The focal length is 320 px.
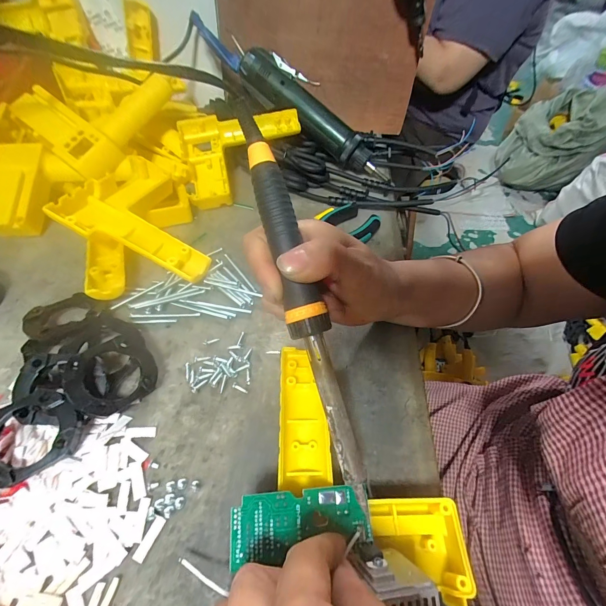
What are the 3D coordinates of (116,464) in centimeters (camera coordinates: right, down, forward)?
(-12.6, 10.9, 21.5)

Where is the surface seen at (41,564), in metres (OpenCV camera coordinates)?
(-0.150, 0.150, 0.182)

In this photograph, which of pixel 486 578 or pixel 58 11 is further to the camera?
pixel 58 11

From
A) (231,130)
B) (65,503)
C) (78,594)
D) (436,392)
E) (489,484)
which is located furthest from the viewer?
(436,392)

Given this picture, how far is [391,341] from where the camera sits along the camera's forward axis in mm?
282

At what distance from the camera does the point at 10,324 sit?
0.934 ft

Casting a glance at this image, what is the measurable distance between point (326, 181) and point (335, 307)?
0.26 m

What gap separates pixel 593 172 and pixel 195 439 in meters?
1.78

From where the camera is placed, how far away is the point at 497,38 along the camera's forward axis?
2.384 ft

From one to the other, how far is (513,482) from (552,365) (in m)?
1.06

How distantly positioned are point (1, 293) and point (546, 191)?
237.6 cm

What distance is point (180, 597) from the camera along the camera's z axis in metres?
0.18

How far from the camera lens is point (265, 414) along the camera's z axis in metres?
0.24

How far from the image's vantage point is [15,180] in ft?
1.13

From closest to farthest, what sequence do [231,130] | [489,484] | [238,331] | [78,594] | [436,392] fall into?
[78,594] → [238,331] → [489,484] → [231,130] → [436,392]

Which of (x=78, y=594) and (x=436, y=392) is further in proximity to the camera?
(x=436, y=392)

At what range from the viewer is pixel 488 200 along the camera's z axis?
6.015 ft

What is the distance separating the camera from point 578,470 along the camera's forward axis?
0.21 metres

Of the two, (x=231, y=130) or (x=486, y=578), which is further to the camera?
(x=231, y=130)

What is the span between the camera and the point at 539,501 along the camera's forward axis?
0.948 ft

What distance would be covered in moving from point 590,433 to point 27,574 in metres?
0.36

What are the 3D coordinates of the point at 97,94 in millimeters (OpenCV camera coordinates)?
(-267, -272, 414)

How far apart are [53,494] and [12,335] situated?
152mm
